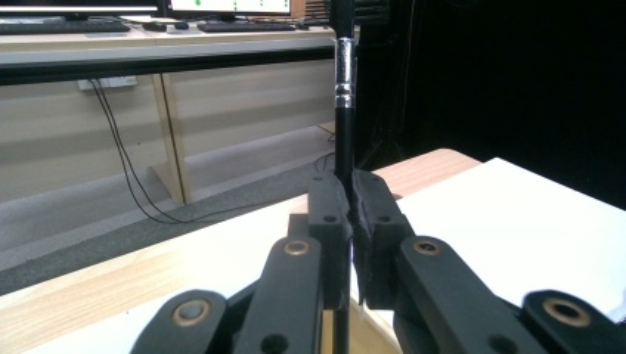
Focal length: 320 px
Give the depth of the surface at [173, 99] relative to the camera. The surface at [173, 99] sits about 125.7 centimeters away.
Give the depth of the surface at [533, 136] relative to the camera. The surface at [533, 136] sits about 98.9 centimeters away.
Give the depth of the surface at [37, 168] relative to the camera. The surface at [37, 168] sits about 106.5 centimeters away.
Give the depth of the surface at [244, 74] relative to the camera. The surface at [244, 74] sits about 139.7 centimeters away.
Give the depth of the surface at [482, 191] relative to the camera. The surface at [482, 191] sits about 47.6 centimeters away.
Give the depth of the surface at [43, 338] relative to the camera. The surface at [43, 338] sits about 27.0 centimeters away.
